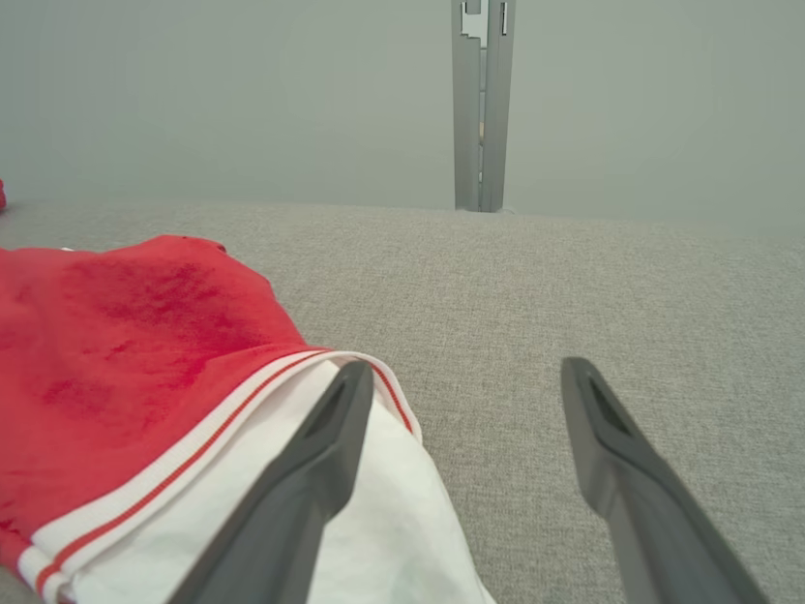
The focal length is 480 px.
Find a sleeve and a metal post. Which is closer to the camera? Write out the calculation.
Sleeve: pixel (372, 569), depth ≈ 14.6 cm
Metal post: pixel (483, 95), depth ≈ 63.9 cm
Compare the depths: 14.6 < 63.9
Closer: sleeve
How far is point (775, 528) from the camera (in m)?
0.172
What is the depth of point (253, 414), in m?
0.161
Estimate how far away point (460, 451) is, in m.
0.199
